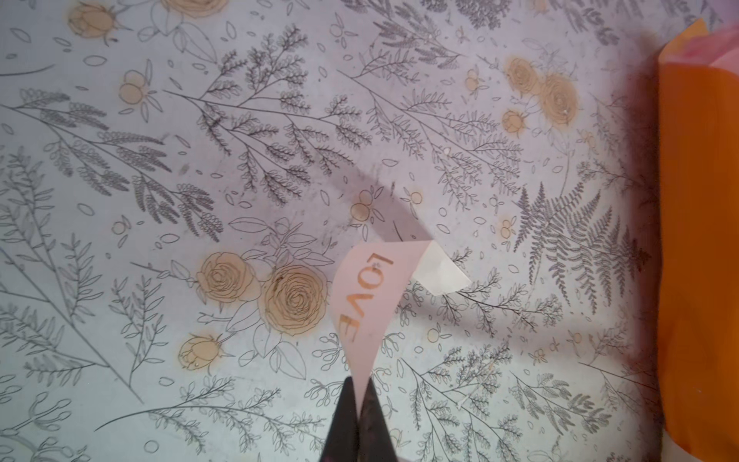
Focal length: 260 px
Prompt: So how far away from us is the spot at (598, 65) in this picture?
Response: 23.7 centimeters

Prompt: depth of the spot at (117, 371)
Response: 13.1 centimeters

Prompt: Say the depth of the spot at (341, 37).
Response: 17.2 centimeters

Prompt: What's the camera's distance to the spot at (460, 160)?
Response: 19.2 centimeters

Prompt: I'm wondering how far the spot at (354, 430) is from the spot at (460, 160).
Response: 17.8 centimeters

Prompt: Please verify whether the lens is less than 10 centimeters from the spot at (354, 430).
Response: Yep

